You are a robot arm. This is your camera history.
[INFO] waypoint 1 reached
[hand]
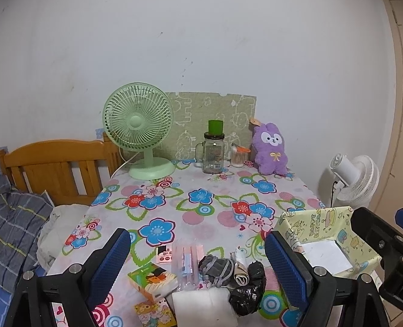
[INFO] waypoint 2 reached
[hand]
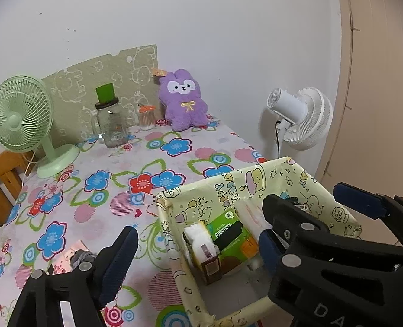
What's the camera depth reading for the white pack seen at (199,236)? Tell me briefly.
Approximately 0.173 metres.
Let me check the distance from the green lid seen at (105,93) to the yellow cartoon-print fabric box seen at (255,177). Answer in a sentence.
That's roughly 0.445 metres.
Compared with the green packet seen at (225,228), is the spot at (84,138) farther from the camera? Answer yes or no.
Yes
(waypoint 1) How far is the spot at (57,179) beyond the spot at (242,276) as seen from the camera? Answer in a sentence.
The spot at (57,179) sits 0.516 metres further back.
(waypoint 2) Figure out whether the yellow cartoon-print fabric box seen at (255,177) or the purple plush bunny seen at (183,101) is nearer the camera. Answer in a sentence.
I'd say the yellow cartoon-print fabric box.
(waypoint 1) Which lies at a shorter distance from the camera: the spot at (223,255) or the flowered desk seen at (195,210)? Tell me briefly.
Looks like the spot at (223,255).
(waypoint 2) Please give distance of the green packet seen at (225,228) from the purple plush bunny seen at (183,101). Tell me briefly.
About 0.427 metres apart.
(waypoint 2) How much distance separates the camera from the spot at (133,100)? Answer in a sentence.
Its depth is about 0.598 metres.
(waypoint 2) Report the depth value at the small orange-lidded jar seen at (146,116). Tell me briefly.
0.567 metres.
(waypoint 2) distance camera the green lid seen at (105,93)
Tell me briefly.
Estimated at 0.438 metres.
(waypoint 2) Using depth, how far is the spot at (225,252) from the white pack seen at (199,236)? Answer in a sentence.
That's roughly 0.051 metres.
